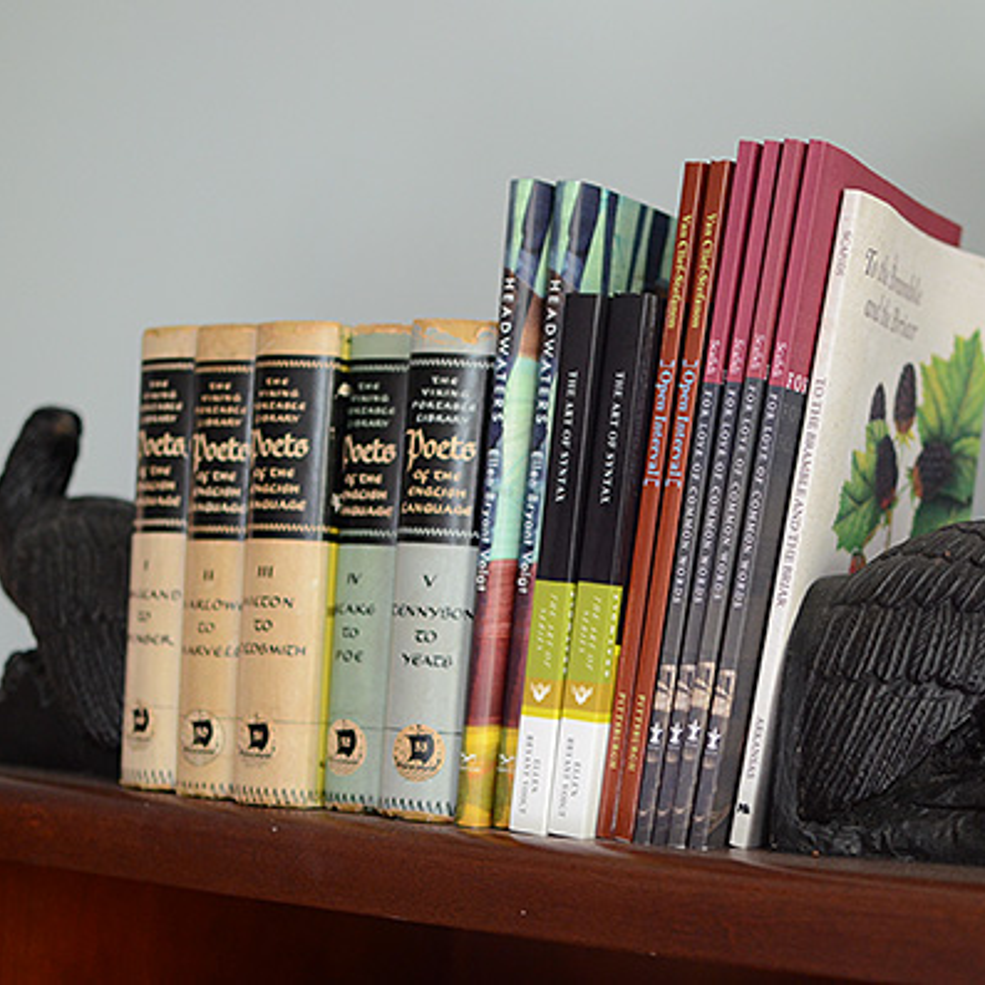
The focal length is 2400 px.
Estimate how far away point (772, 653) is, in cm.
76.9
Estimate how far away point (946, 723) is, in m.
0.744
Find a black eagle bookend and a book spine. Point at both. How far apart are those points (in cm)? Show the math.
Black eagle bookend: at (978, 678), depth ≈ 74.0 cm
Book spine: at (738, 490), depth ≈ 76.8 cm
Difference in the image plane ≈ 9.3 cm
Depth difference = 76.8 - 74.0 = 2.8 cm
Distance = √(difference in the image plane² + depth difference²) = √(9.3² + 2.8²) = 9.7 cm
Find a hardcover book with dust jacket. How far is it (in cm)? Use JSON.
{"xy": [432, 569], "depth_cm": 81.0}
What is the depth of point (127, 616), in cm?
89.6
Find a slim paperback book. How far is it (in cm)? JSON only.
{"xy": [656, 450], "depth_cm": 77.7}
